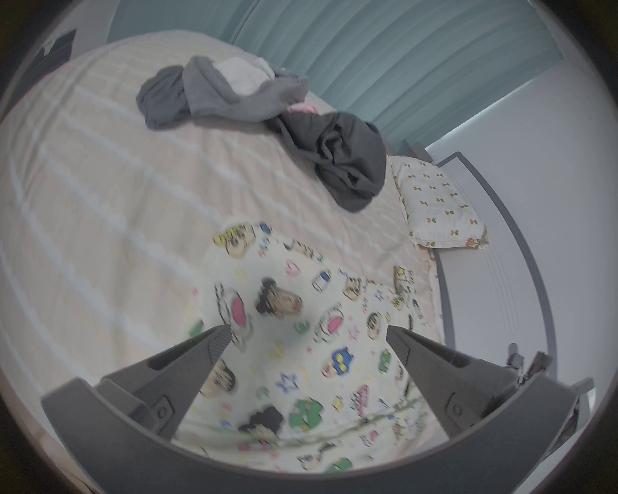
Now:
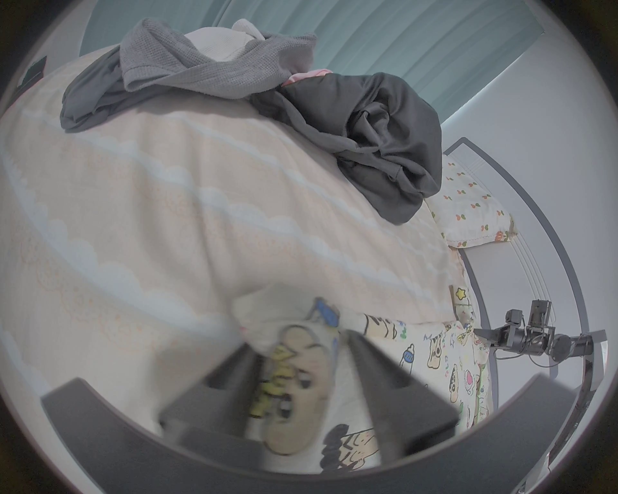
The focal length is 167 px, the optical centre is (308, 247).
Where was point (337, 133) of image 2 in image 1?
[309, 149]
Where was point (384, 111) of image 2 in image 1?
[339, 137]
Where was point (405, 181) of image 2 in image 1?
[347, 181]
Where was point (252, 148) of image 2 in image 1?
[258, 156]
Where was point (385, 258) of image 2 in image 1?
[326, 225]
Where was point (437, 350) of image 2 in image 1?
[356, 289]
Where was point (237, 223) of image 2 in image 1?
[246, 192]
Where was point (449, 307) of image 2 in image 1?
[387, 278]
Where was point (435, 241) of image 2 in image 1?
[394, 233]
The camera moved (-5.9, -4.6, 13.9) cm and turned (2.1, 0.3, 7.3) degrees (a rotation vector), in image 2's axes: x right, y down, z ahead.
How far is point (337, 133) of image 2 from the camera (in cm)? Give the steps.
Same point in image 1: (309, 149)
Lens distortion: too large to triangulate
Depth by eye ~ 18.1 cm
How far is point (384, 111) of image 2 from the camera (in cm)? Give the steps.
Same point in image 1: (339, 137)
Lens distortion: too large to triangulate
Depth by eye ~ 15.1 cm
